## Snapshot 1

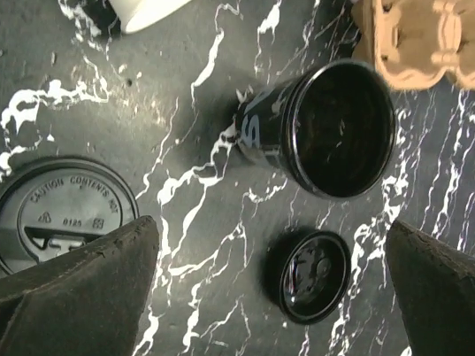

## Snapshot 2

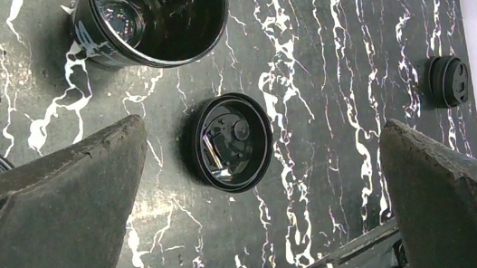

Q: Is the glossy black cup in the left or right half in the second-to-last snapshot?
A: right
